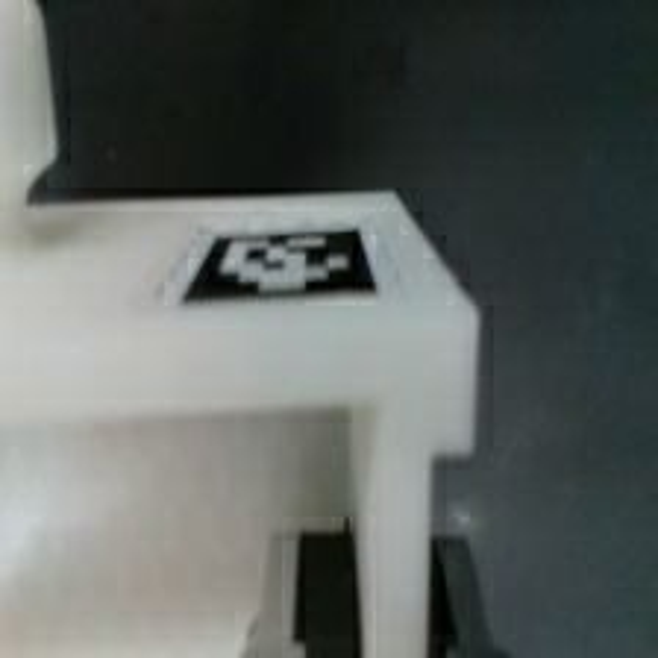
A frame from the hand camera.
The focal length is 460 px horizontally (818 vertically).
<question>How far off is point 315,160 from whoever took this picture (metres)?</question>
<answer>0.125</answer>
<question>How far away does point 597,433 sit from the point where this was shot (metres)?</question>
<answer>0.145</answer>
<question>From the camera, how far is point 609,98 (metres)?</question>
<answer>0.125</answer>
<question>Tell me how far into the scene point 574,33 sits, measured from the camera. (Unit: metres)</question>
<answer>0.122</answer>
